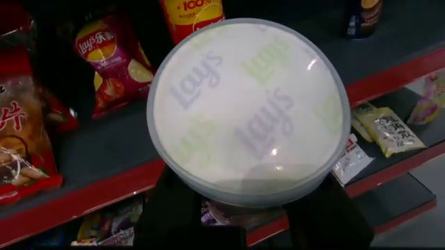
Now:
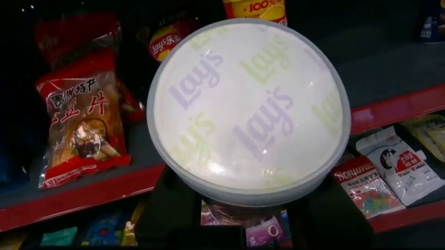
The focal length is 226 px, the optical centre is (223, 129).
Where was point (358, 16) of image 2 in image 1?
[294, 11]
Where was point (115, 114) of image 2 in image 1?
[38, 127]
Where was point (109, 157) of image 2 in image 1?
[33, 180]
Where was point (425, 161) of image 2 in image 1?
[356, 142]
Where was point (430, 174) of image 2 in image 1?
[361, 154]
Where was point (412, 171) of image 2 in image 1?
[347, 153]
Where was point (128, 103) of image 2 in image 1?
[55, 111]
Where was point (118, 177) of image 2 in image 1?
[48, 203]
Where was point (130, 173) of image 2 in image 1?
[63, 197]
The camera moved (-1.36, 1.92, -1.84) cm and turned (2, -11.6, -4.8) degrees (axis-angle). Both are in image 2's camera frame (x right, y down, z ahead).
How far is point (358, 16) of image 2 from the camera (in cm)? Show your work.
Same point in image 1: (294, 11)
Lens distortion: small
Without the rotation = (294, 11) rotated by (-2, 11.6, 4.8) degrees = (357, 19)
Shift in y = 19 - 16 = 3 px, too small to triangulate
Estimated depth: about 57.9 cm
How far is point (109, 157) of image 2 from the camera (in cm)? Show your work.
Same point in image 1: (33, 180)
Lens distortion: small
Without the rotation = (33, 180) rotated by (-2, 11.6, 4.8) degrees = (96, 169)
Shift in x = 96 - 109 = -13 px
Pixels from centre = 96 - 223 = -127 px
Depth = (focal length * move right - pixels from centre * move ahead) / shift = (226 * (-1.36) - (-127) * (-1.84)) / (-13) = (-307.36 - 233.68) / (-13) = -541.04 / (-13) = 41.6 cm
